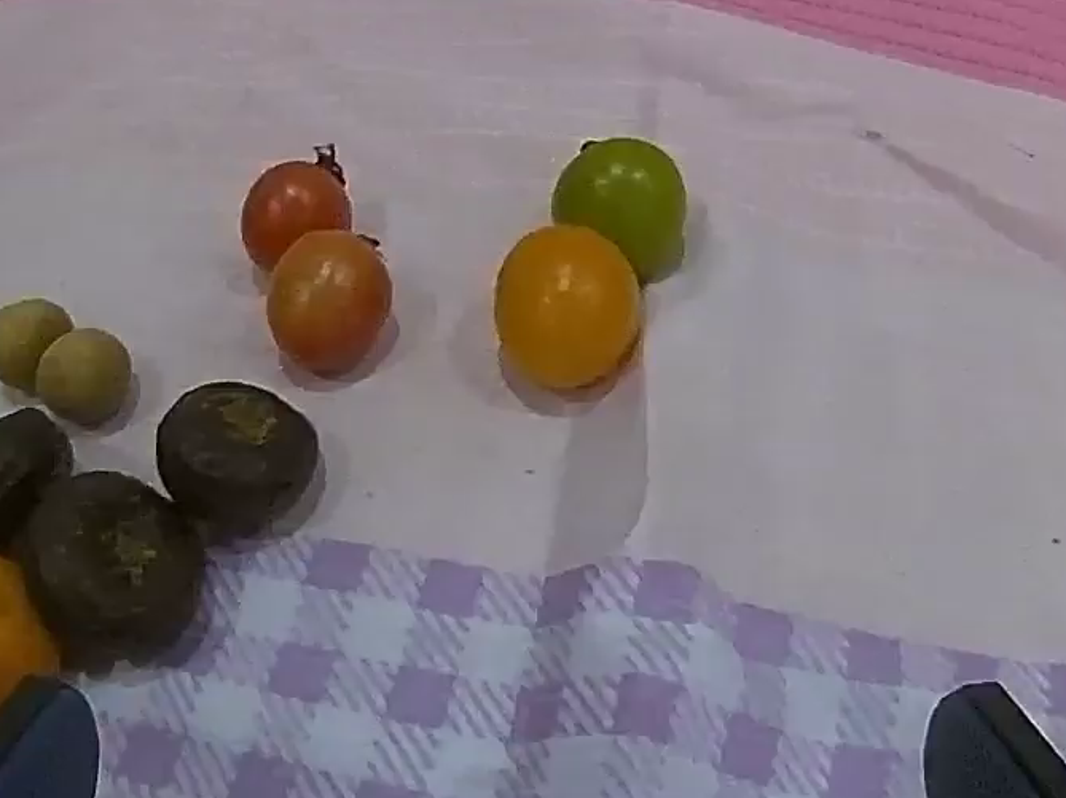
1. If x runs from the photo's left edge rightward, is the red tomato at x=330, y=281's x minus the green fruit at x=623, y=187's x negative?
Yes.
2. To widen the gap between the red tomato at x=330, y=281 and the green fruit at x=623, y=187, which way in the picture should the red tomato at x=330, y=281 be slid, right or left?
Left.
